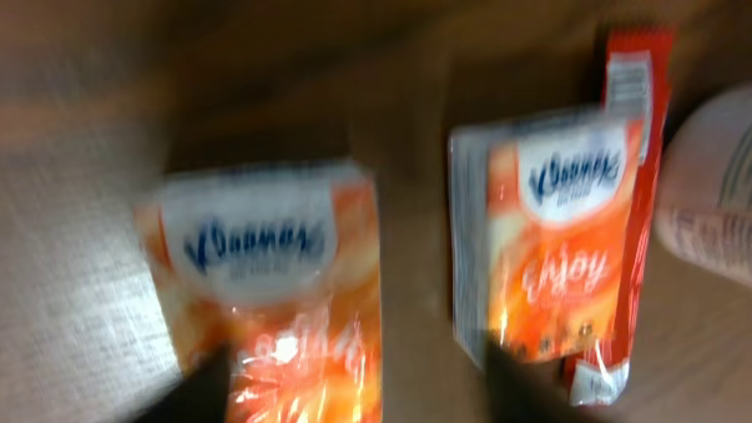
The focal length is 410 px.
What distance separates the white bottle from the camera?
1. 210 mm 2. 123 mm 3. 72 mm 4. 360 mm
2
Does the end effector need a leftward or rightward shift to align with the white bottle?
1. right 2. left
1
